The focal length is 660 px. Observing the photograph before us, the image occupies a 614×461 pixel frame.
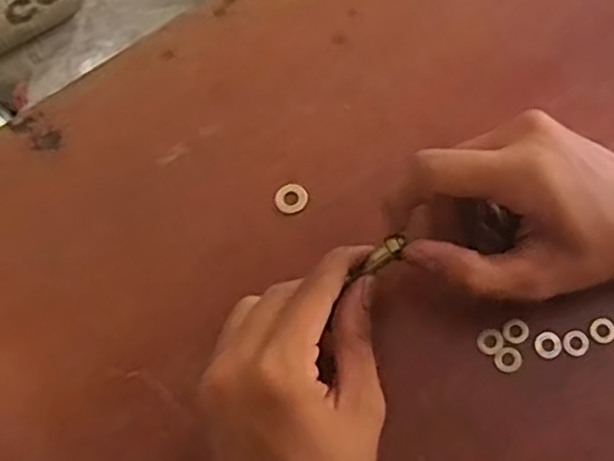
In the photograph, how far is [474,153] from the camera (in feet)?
0.89

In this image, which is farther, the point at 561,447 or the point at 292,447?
the point at 561,447

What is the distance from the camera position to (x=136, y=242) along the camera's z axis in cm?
38.3

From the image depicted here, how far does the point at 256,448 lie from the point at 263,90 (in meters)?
0.21

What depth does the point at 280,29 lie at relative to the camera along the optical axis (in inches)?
15.99

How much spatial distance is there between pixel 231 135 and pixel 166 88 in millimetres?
48

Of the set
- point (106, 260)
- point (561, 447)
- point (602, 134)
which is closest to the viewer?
point (561, 447)

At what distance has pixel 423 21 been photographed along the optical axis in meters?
0.39

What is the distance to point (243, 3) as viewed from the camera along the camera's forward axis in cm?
41.8

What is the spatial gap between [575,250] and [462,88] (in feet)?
0.44

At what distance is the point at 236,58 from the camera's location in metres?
0.41

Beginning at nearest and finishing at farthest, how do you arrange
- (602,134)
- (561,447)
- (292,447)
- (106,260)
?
1. (292,447)
2. (561,447)
3. (602,134)
4. (106,260)

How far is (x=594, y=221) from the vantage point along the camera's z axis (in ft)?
0.90

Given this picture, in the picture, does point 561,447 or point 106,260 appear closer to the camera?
point 561,447

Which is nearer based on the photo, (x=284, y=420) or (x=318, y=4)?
(x=284, y=420)

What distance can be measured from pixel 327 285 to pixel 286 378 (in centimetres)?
5.0

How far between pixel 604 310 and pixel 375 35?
206 millimetres

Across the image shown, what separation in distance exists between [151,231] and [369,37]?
0.17 metres

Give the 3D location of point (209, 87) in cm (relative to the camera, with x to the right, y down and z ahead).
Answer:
(-5.3, -8.1, 40.0)

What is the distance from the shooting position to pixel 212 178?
384 mm

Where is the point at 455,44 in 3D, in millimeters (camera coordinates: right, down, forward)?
(88, -109, 383)

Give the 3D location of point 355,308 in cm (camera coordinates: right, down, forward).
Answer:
(2.3, 3.6, 30.6)

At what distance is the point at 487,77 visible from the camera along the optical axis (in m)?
0.37
